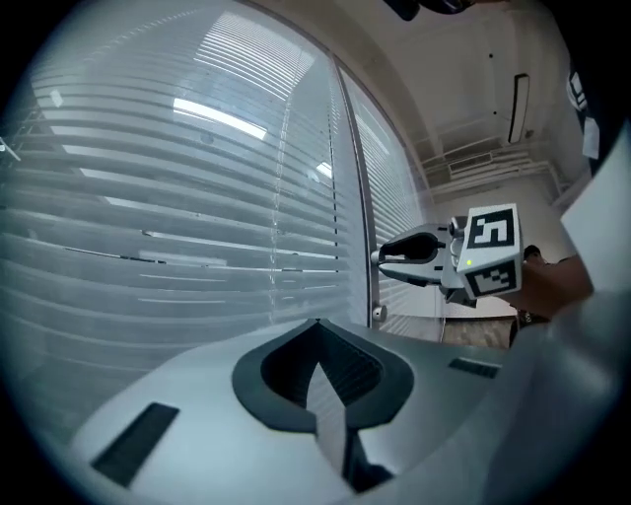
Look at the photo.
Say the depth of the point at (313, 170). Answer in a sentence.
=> The picture puts the point at (313, 170) at a depth of 21.3 cm.
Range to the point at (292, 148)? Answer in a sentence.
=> Along the camera's viewing axis, the point at (292, 148) is 19.1 cm out.
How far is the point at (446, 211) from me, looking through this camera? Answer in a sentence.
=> The point at (446, 211) lies at roughly 220.3 cm from the camera.
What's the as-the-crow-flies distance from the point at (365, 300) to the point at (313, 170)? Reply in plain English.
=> Straight-line distance, the point at (365, 300) to the point at (313, 170): 23.2 cm.
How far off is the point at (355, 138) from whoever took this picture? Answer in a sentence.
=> From where the picture was taken, the point at (355, 138) is about 30.3 cm away.
